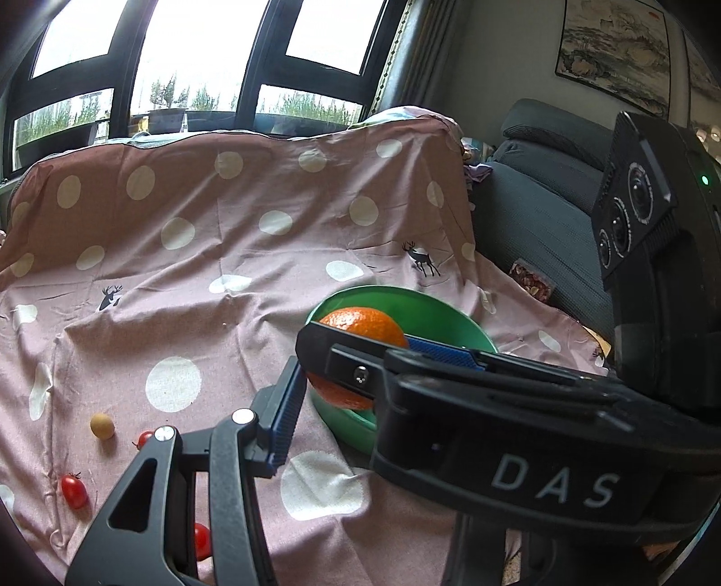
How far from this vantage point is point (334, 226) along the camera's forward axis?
1.907ft

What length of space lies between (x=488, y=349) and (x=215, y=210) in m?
0.518

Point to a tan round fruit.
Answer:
[102, 424]

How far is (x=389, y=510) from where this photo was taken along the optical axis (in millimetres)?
168

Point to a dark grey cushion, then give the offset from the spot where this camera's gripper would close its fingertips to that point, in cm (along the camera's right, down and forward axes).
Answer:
(541,217), offset (52.5, -26.2, 53.1)

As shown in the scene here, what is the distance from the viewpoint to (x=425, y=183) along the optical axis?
0.624 m

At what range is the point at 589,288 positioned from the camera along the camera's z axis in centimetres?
53.0

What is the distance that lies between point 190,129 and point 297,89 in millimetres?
532

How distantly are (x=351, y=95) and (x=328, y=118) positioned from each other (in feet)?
0.612

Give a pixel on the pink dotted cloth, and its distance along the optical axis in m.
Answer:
(189, 280), 0.362 m

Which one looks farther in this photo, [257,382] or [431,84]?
[431,84]

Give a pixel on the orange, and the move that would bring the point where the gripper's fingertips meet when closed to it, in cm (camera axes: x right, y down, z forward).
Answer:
(365, 327), offset (0.2, -2.1, -1.5)

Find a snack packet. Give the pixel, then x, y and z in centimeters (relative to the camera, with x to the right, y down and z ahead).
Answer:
[532, 282], at (42.0, -3.1, 58.8)

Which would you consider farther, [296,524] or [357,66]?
[357,66]

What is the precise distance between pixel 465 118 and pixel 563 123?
52.4cm

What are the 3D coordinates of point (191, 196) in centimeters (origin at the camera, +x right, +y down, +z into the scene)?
(-33.5, -19.4, 44.6)

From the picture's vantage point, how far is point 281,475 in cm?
18.7

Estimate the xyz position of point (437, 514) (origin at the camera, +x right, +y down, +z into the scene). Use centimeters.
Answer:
(6.2, 18.0, 16.8)

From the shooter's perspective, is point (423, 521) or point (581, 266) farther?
point (581, 266)

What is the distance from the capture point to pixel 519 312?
1.916ft

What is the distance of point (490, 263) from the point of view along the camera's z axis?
674 millimetres

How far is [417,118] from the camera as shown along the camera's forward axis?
63.7 cm
